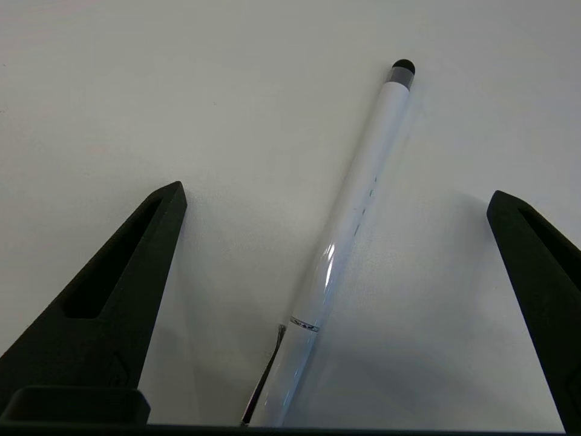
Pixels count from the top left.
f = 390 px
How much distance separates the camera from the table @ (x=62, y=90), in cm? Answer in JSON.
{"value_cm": 13.7}
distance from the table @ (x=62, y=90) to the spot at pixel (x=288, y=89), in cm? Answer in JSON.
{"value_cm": 7.9}
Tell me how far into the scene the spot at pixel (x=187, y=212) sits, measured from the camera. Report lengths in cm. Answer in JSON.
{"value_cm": 13.2}
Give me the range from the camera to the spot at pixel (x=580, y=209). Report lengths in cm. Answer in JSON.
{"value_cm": 13.4}
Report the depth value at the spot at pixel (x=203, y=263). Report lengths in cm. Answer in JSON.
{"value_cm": 13.0}
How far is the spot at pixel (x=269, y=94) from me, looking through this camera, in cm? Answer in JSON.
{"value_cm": 13.9}
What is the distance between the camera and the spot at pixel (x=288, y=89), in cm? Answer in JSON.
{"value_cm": 14.0}
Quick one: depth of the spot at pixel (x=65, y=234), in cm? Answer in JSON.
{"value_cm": 12.9}
